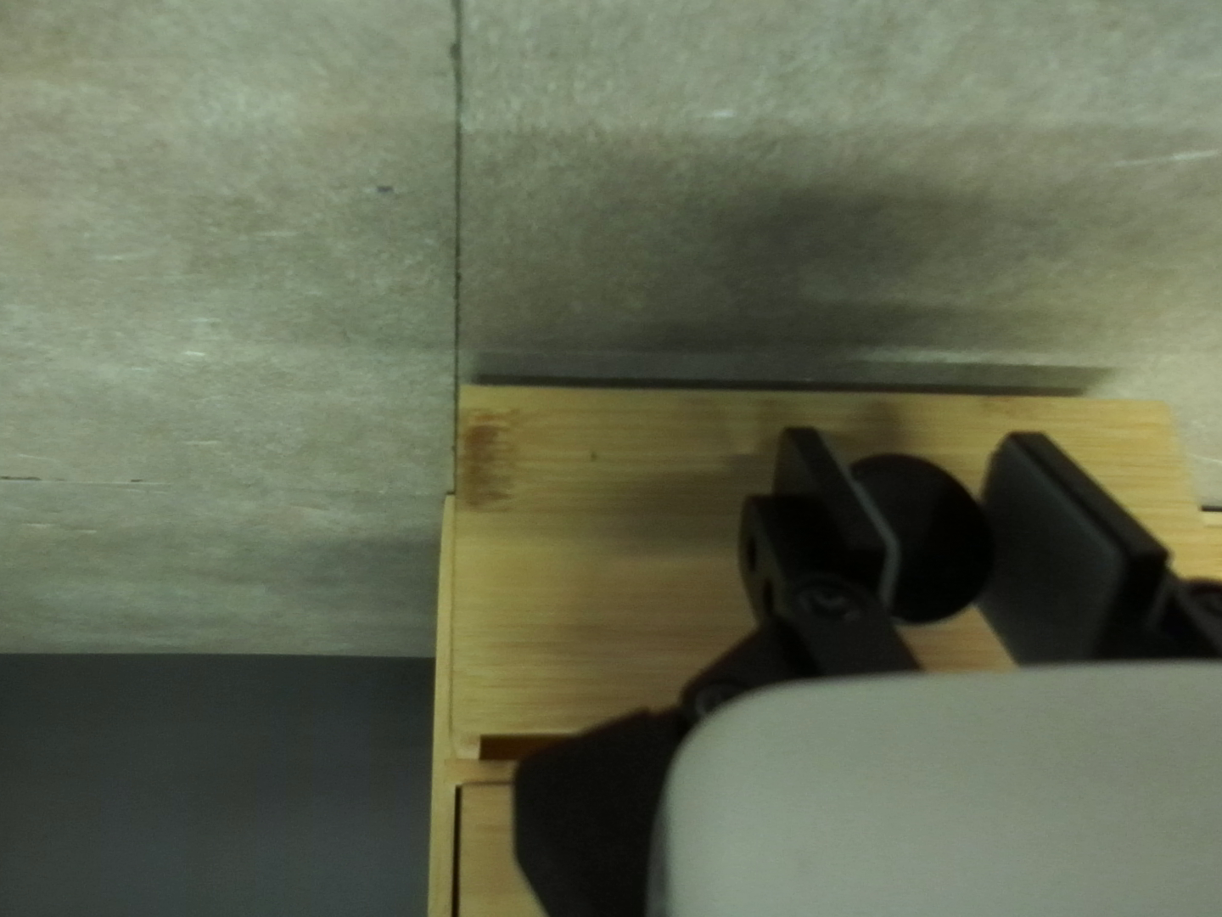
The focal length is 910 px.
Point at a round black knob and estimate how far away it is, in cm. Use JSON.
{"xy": [933, 544], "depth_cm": 15.6}
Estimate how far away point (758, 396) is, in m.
0.19
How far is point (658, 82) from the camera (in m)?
0.13
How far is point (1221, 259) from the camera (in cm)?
16.6
